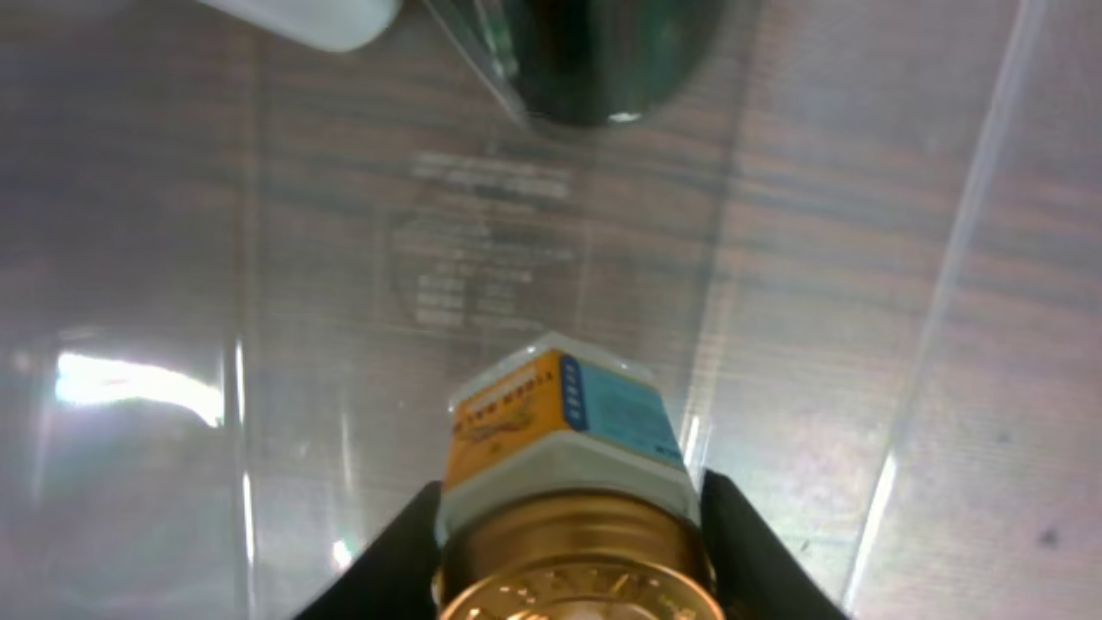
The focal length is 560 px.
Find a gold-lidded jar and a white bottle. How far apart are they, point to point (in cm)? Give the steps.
Gold-lidded jar: pixel (575, 557), depth ≈ 6.9 cm
White bottle: pixel (331, 24), depth ≈ 12.0 cm
Difference across the image ≈ 10.5 cm
Depth difference = 12.0 - 6.9 = 5.1 cm
Total distance = √(difference across the image² + depth difference²) = √(10.5² + 5.1²) = 11.7 cm
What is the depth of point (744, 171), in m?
0.128
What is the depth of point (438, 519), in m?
0.085
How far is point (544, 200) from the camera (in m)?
0.130
